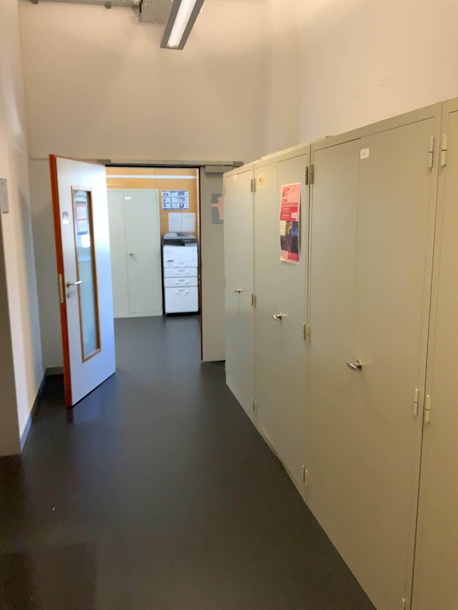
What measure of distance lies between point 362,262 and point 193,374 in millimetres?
3198

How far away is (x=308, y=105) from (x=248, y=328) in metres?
2.07

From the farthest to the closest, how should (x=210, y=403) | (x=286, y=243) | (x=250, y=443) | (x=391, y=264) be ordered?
(x=210, y=403) → (x=250, y=443) → (x=286, y=243) → (x=391, y=264)

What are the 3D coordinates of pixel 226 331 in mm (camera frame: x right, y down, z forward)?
(-13, 297, 4594)

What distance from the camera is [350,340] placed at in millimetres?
2164

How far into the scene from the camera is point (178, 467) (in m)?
3.15

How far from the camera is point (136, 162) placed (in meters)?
4.82

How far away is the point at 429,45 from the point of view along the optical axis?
110 inches

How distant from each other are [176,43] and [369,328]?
287cm

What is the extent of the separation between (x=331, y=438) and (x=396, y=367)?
0.74 metres

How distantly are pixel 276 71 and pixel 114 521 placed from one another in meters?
4.12

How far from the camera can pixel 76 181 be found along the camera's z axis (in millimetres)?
4195

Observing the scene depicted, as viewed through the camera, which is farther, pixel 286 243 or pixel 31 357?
pixel 31 357

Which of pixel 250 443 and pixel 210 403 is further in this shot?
pixel 210 403

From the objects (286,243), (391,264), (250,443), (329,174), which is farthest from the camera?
(250,443)

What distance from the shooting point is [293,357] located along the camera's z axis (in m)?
2.89

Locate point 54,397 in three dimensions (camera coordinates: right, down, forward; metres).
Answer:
(-1.44, 0.83, 4.24)

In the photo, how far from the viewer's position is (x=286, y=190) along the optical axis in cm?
285

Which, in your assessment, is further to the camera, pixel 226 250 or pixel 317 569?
pixel 226 250

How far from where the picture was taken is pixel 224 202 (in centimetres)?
427

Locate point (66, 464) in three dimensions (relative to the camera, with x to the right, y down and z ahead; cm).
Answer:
(-101, 104, 319)

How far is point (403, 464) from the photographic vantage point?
1.79 meters

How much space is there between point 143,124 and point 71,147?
2.41 ft
